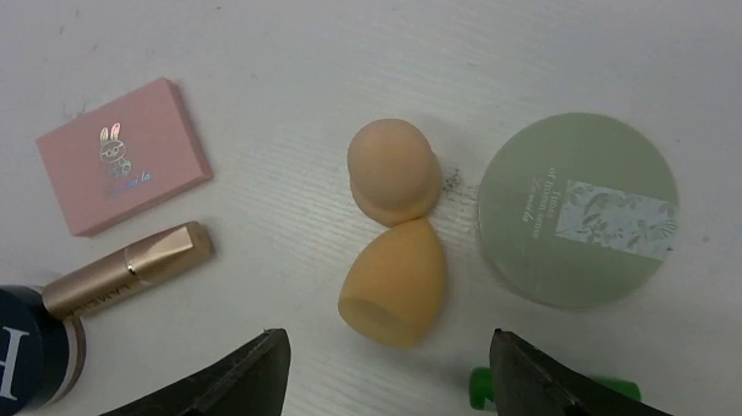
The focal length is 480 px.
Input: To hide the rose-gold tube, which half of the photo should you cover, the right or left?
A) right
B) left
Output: B
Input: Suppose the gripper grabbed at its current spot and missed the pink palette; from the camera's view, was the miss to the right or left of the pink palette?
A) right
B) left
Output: A
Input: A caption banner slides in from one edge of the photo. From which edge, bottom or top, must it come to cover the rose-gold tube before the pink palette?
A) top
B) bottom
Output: B
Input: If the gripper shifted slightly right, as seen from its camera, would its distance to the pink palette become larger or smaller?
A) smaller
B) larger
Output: B
